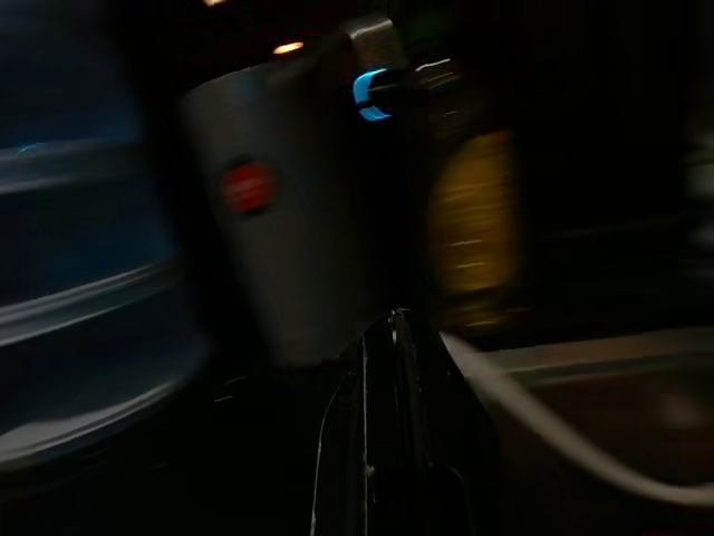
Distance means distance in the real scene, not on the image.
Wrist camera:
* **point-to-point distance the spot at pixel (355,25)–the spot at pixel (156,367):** 332 mm
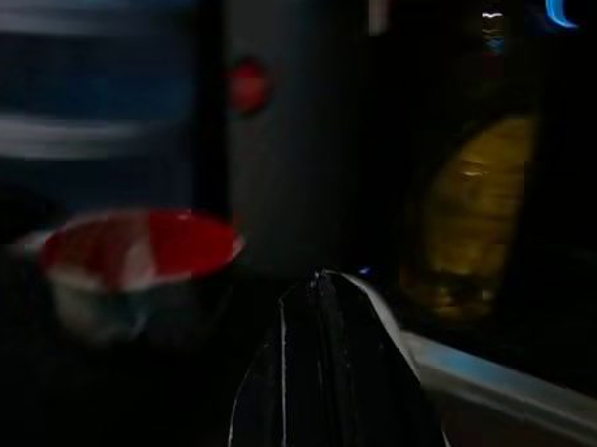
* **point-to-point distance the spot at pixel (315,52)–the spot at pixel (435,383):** 259 mm
